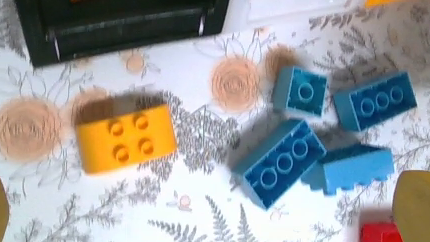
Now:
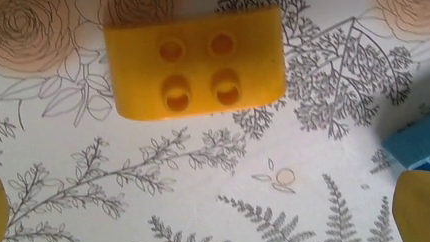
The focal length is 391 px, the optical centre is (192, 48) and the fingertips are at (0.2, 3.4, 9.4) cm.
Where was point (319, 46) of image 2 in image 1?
[190, 122]
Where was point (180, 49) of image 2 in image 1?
[121, 129]
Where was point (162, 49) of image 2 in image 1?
[111, 130]
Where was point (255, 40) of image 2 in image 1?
[158, 119]
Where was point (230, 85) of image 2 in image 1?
[149, 144]
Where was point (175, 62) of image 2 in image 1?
[119, 136]
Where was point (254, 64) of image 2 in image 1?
[159, 132]
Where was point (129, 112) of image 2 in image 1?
[95, 169]
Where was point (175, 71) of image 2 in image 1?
[119, 141]
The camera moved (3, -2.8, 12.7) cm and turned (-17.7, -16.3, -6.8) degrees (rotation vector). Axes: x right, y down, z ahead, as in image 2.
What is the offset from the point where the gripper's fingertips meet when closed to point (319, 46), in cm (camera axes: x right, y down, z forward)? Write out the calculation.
Match in image 1: (190, 122)
Lens distortion: small
With the camera's turn undone = (190, 122) rotated by (17.7, 16.3, 6.8) degrees = (302, 6)
Disparity in y = 6 - 46 = -40 px
Pixels from centre = 6 - 48 = -42 px
Depth = (focal length * move down - pixels from centre * move ahead) / disparity = (391 * (-2.8) - (-42) * 12.7) / (-40) = (-1094.8 - (-533.4)) / (-40) = -561.4 / (-40) = 14.0 cm
Right of the camera = (x - centre x) * depth / focal length = (319 - 192) * 14.0 / 391 = 4.5 cm
Down from the camera = (y - centre y) * depth / focal length = (46 - 48) * 14.0 / 391 = -0.1 cm
From the fingertips = (right, down, depth) - fingertips = (4.5, -0.1, 14.0) - (0.2, 3.4, 9.4) = (4.3, -3.5, 4.6) cm
Between the fingers? no
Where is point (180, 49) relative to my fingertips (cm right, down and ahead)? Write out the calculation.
Match in image 1: (121, 129)
Lens distortion: small
With the camera's turn undone = (121, 129) rotated by (17.7, 16.3, 6.8) degrees = (232, 4)
Disparity in x = 232 - 180 = 52 px
Pixels from centre = 232 - 192 = 40 px
Depth = (focal length * move right - pixels from centre * move ahead) / disparity = (391 * 3 - 40 * 12.7) / 52 = (1173 - 508) / 52 = 665 / 52 = 12.8 cm
Right of the camera = (x - centre x) * depth / focal length = (180 - 192) * 12.8 / 391 = -0.4 cm
Down from the camera = (y - centre y) * depth / focal length = (49 - 48) * 12.8 / 391 = 0.0 cm
From the fingertips = (right, down, depth) - fingertips = (-0.4, 0.0, 12.8) - (0.2, 3.4, 9.4) = (-0.6, -3.4, 3.4) cm
Between the fingers? no
